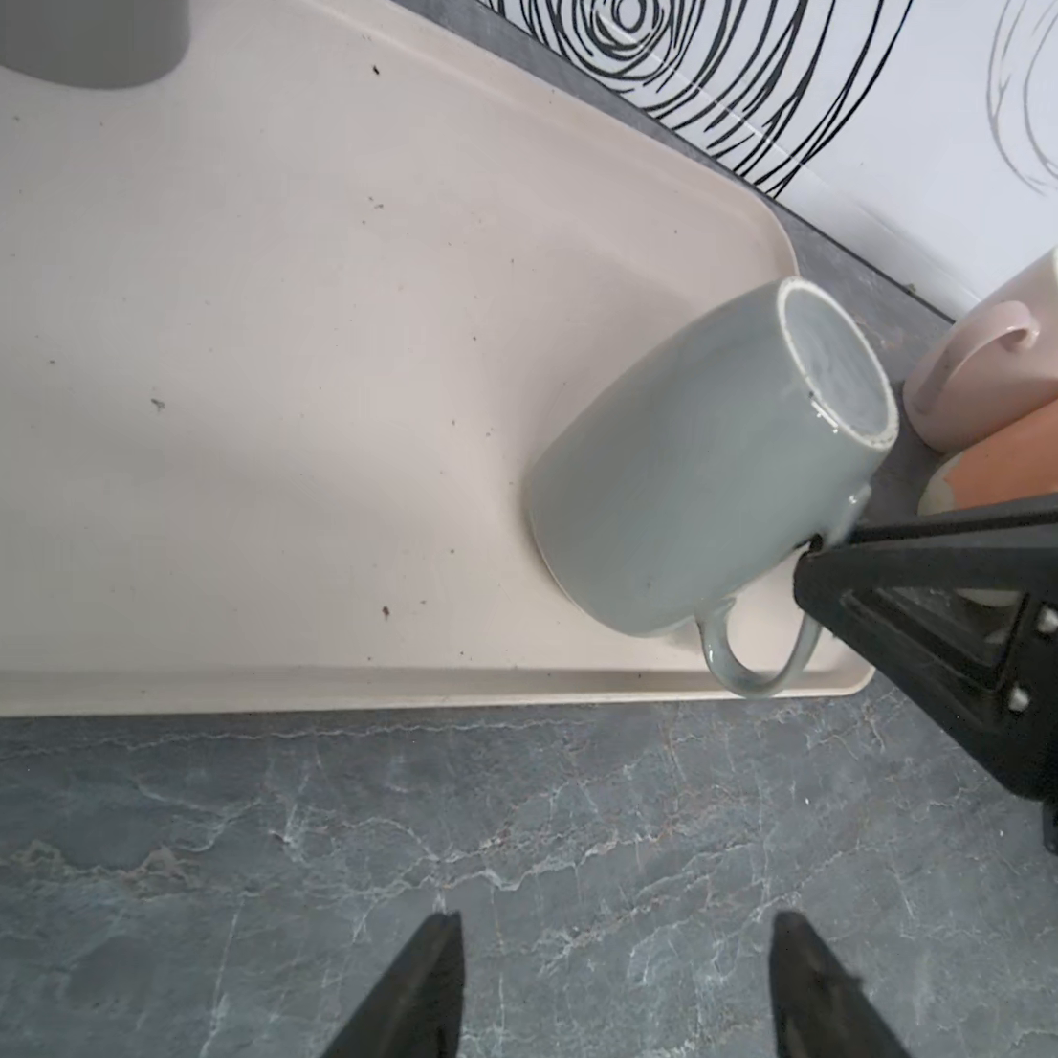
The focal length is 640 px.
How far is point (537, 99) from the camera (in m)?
0.30
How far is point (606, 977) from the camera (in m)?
0.20
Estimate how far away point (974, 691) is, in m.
0.17
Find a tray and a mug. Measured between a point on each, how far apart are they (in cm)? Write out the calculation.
Tray: pixel (148, 365), depth ≈ 18.5 cm
Mug: pixel (716, 461), depth ≈ 17.6 cm
Difference across the image ≈ 16.5 cm
Depth difference = 18.5 − 17.6 = 0.9 cm
Total distance = √(difference across the image² + depth difference²) = √(16.5² + 0.9²) = 16.5 cm
